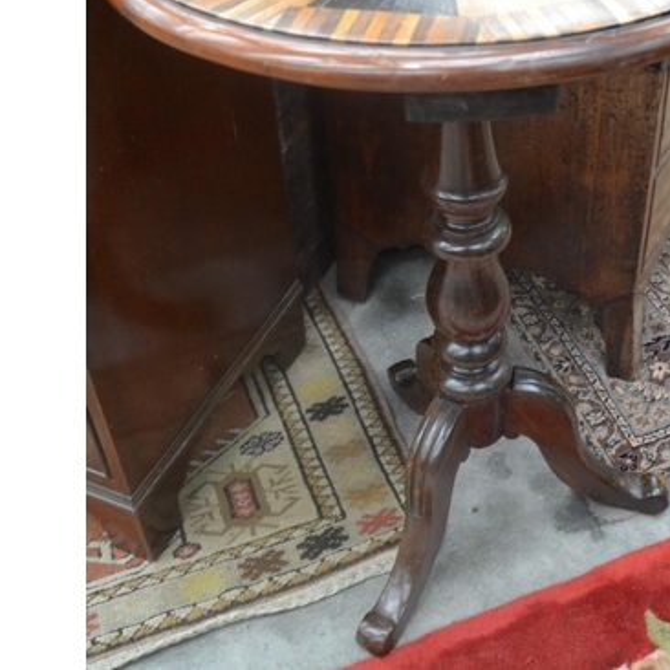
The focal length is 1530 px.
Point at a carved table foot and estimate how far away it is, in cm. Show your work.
Position in the image: (420, 520)
Endpoints: (379, 654), (454, 403)
Span in the image = sqrt((454 - 379)^2 + (654 - 403)^2) = 262 px
True span ≈ 29.4 cm
Depth = focal length * true span / span in the image = 1530 * 29.4 / 262 = 171.7 cm
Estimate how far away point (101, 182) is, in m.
1.617
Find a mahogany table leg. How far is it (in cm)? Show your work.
Position in the image: (475, 378)
Endpoints: (387, 652), (482, 121)
Span in the image = sqrt((482 - 387)^2 + (652 - 121)^2) = 539 px
True span ≈ 60.6 cm
Depth = focal length * true span / span in the image = 1530 * 60.6 / 539 = 172.0 cm
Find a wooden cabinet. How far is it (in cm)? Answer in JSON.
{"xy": [550, 189], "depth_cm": 197.6}
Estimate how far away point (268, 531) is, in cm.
186.1
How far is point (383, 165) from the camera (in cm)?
207.1
